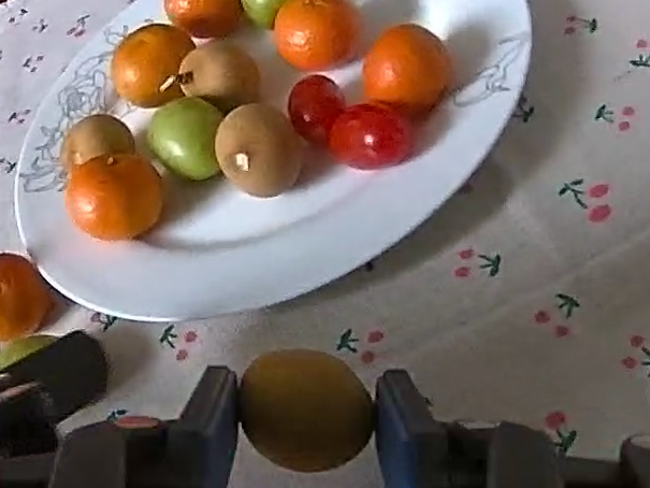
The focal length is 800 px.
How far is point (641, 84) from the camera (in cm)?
24.0
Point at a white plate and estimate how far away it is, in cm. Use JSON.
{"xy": [226, 249], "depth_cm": 25.2}
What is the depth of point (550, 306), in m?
0.203
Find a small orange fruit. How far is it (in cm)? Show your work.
Pixel: (315, 31)
Opposite edges: (273, 29), (360, 29)
Apparent size = 360 − 273 = 87 px
Actual size ≈ 3.2 cm
Distance from the camera = focal length × actual size ÷ apparent size = 800 × 3.2 ÷ 87 = 29.4 cm
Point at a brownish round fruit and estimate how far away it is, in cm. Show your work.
Pixel: (303, 400)
Opposite edges: (306, 349), (306, 471)
Apparent size = 471 − 349 = 122 px
Actual size ≈ 2.2 cm
Distance from the camera = focal length × actual size ÷ apparent size = 800 × 2.2 ÷ 122 = 14.4 cm
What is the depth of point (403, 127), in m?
0.238
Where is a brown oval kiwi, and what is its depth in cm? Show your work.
Pixel: (261, 153)
Opposite edges: (233, 111), (283, 190)
Apparent size = √((283 − 233)² + (190 − 111)²) = 93 px
Actual size ≈ 3.0 cm
Distance from the camera = focal length × actual size ÷ apparent size = 800 × 3.0 ÷ 93 = 25.8 cm
